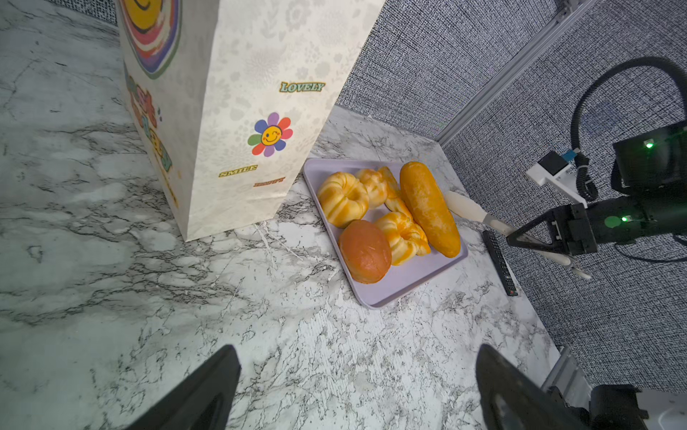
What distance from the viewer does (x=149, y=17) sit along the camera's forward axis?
17.0 centimetres

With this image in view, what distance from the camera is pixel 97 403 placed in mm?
185

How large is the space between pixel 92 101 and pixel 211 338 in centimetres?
29.3

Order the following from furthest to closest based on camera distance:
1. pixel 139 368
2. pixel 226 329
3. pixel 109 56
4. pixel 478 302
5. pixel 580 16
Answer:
pixel 580 16 > pixel 478 302 > pixel 109 56 > pixel 226 329 > pixel 139 368

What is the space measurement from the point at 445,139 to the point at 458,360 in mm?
738

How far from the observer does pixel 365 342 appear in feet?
1.06

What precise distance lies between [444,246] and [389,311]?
0.593ft

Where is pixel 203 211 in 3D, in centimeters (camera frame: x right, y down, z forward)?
(-13.6, -0.2, 24.1)

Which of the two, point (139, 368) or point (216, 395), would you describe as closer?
point (216, 395)

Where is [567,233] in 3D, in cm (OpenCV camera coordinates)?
(32.4, 2.4, 33.2)

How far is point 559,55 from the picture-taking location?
65.1 centimetres

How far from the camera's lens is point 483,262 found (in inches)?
24.22

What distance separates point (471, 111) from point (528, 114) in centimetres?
17.1

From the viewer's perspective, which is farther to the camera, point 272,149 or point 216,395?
point 272,149

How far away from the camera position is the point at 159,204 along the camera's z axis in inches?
10.90

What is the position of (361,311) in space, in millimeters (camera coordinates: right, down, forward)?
(27, 131, 347)

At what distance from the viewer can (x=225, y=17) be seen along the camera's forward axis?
0.398 feet

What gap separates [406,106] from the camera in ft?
2.35

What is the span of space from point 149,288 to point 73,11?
38.5cm

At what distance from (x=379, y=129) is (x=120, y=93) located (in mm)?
539

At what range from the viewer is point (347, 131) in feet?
1.91

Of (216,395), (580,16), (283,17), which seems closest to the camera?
(216,395)

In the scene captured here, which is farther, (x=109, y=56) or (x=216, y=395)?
(x=109, y=56)
